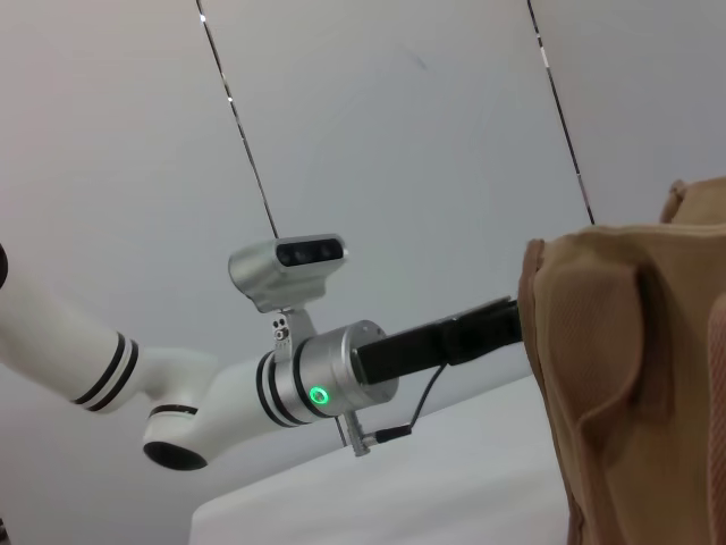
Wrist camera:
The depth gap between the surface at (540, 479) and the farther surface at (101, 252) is 189 mm.
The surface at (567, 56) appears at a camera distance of 874 mm.
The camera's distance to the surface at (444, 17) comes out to 872 mm.
